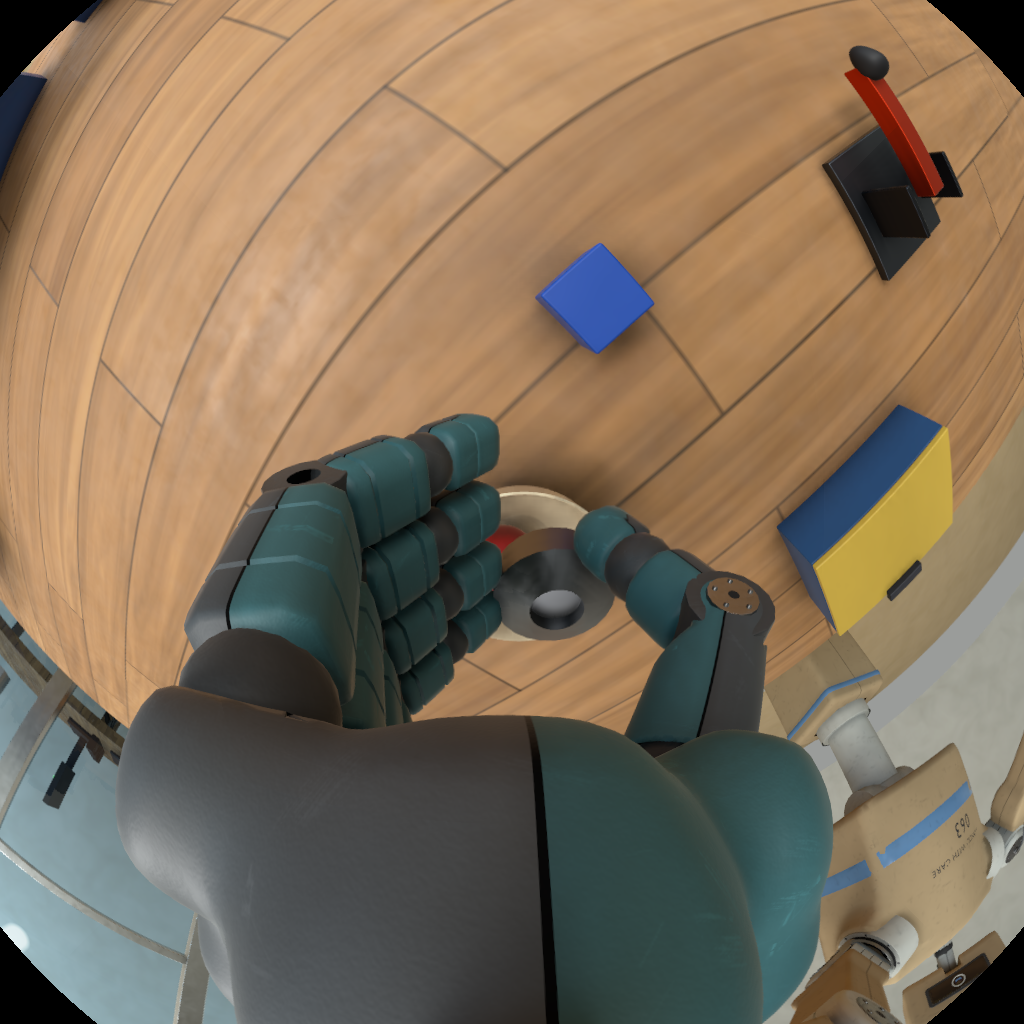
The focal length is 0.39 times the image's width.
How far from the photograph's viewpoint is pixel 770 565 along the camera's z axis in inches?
15.10

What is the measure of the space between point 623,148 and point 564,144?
0.044 m

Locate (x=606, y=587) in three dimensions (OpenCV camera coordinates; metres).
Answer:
(0.045, 0.036, 0.182)

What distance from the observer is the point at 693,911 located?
15 millimetres

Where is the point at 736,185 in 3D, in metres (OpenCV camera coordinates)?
(0.178, -0.258, 0.202)

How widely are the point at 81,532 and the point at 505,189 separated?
71.8 centimetres

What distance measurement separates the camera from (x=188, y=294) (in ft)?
0.757

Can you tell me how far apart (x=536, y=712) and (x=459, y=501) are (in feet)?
1.491

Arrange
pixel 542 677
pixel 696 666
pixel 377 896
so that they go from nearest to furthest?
1. pixel 377 896
2. pixel 696 666
3. pixel 542 677

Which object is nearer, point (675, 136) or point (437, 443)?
point (437, 443)

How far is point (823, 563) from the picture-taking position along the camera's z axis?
287mm

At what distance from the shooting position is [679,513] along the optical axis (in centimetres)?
34.8

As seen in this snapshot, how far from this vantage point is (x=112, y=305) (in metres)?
0.217

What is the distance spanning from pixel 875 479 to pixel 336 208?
532mm

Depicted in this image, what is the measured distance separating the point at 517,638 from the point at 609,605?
0.576 ft

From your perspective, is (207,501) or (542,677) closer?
(207,501)

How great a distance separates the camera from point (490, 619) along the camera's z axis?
0.591ft

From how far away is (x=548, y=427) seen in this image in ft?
1.008

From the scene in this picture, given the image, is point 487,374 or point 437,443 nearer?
point 437,443

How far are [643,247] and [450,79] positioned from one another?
0.202m

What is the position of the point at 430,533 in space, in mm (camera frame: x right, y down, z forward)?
(-27, 7, 128)

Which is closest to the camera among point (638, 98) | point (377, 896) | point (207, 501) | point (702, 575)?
point (377, 896)

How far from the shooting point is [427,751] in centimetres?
2.9
